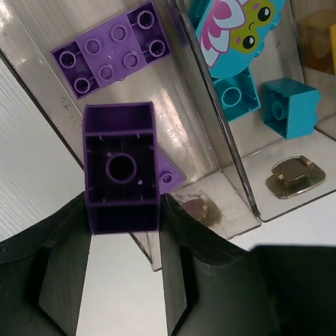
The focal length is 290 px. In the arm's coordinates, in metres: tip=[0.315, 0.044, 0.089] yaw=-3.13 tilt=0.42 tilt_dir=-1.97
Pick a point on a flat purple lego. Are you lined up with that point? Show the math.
Flat purple lego: pixel (117, 55)
Where the gripper would land: (124, 198)
Offset right in the image ≈ 0.004 m
Offset up in the image ≈ 0.064 m
Image right, in the arm's axes = (cos(yaw), sin(yaw)) = (cos(-3.13), sin(-3.13)) = (-1.000, -0.012)
Image up, in the arm's axes = (-sin(yaw), cos(yaw)) = (0.012, -1.000)
Move = offset right × image right + offset up × image up = 0.004 × (-1.000, -0.012) + 0.064 × (0.012, -1.000) = (-0.003, -0.064) m
New position = tip + move = (0.315, 0.044) + (-0.003, -0.064) = (0.312, -0.020) m
Length of the move = √((-0.003)² + (-0.064)²) = 0.064 m
Lined up (within 0.02 m)? 0.064 ≥ 0.02, so no
